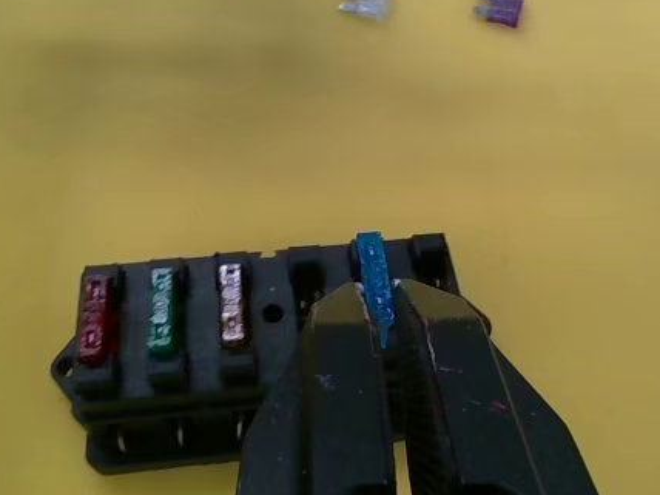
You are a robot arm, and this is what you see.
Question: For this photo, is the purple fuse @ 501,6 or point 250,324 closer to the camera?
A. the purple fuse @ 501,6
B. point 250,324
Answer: B. point 250,324

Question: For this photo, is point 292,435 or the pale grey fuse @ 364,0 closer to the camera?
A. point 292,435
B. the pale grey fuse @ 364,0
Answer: A. point 292,435

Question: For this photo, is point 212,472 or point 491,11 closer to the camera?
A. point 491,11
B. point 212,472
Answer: B. point 212,472

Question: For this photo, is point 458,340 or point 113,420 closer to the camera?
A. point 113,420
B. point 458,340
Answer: B. point 458,340

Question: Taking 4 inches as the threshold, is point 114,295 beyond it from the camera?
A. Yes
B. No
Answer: A. Yes

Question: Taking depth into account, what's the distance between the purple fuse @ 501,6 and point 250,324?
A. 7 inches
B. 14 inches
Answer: A. 7 inches

